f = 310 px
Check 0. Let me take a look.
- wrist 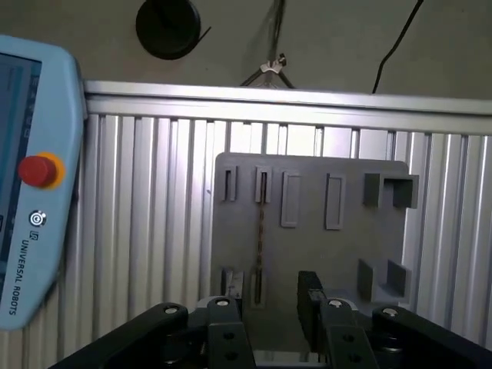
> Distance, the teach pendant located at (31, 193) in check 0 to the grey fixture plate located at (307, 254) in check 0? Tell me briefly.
I get 29.1 cm.
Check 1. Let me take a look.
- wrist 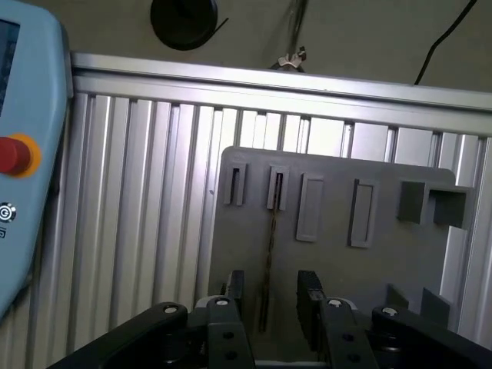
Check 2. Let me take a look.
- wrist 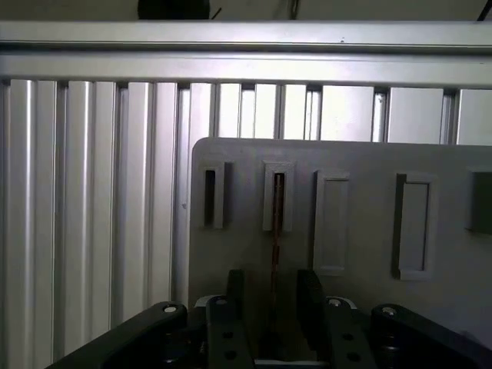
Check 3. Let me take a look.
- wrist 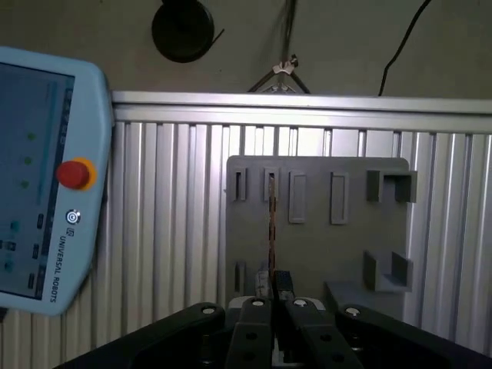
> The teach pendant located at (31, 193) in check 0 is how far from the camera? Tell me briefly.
Depth: 30.1 cm.
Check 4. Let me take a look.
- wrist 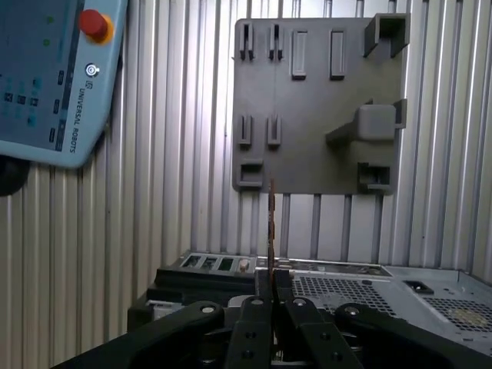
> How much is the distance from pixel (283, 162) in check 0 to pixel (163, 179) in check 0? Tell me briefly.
The distance is about 13.2 cm.
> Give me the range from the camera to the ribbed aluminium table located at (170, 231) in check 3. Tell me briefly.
About 36.8 cm from the camera.
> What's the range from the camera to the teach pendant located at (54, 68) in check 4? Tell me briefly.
37.2 cm or so.
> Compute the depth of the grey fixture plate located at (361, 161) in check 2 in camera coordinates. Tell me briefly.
It's roughly 17.3 cm from the lens.
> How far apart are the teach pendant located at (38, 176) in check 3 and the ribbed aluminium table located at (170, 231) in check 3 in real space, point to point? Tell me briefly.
Estimated: 16.1 cm.
